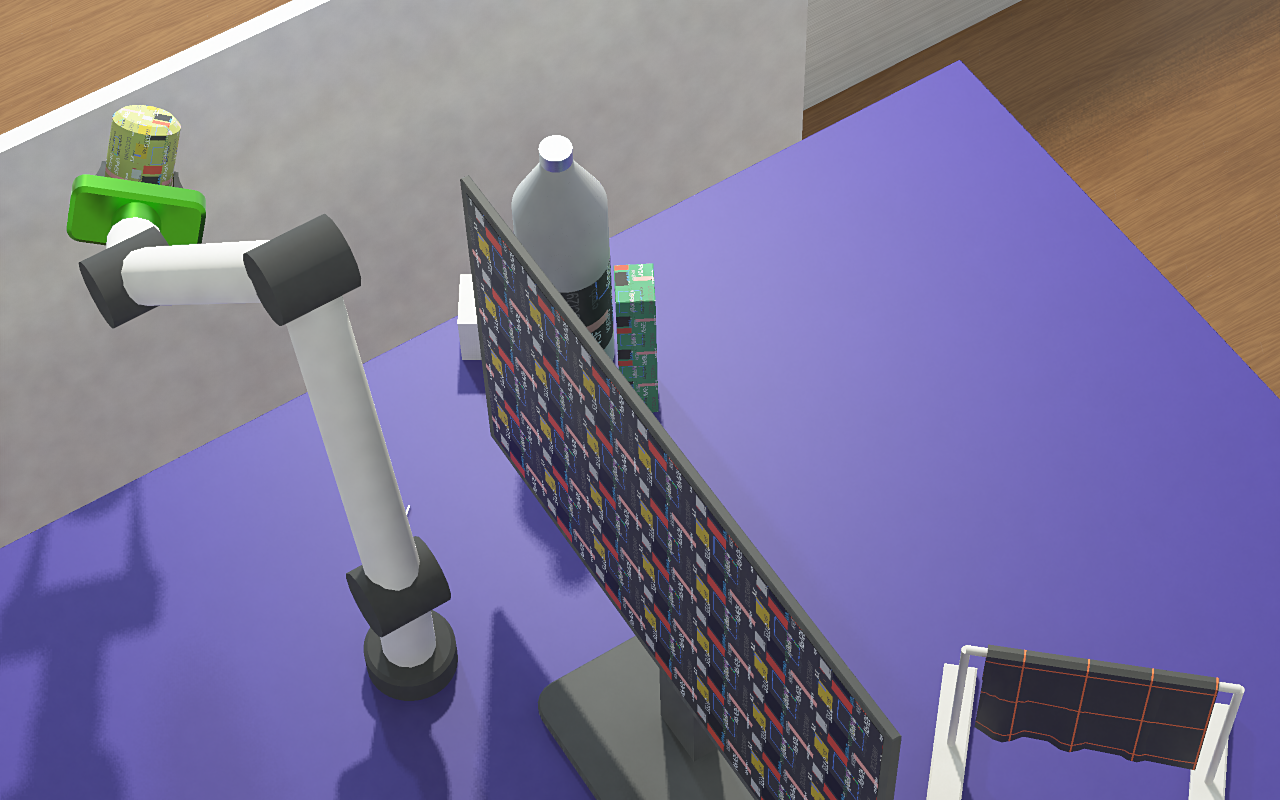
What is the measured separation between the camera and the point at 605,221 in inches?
96.81

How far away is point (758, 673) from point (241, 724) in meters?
0.592

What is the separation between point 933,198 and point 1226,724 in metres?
0.710

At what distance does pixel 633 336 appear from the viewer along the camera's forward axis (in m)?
2.501

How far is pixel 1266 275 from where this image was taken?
12.324 ft

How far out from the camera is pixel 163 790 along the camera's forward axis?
238.7 centimetres

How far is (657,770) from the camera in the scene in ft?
7.797

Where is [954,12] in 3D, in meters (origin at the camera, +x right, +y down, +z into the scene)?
(0.466, -0.574, 3.976)

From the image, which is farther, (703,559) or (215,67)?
(215,67)

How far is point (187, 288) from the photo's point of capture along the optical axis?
2169mm

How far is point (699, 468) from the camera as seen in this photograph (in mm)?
2568

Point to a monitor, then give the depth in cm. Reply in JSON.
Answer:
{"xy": [660, 578], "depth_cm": 216.3}

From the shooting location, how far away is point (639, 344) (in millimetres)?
2512

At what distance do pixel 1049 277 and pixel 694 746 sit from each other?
0.650m

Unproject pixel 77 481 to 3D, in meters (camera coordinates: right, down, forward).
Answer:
(-0.635, 0.092, 3.031)

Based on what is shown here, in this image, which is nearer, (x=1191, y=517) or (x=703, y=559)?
(x=703, y=559)

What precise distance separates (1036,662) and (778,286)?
0.597 m

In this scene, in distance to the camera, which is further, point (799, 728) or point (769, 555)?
point (769, 555)
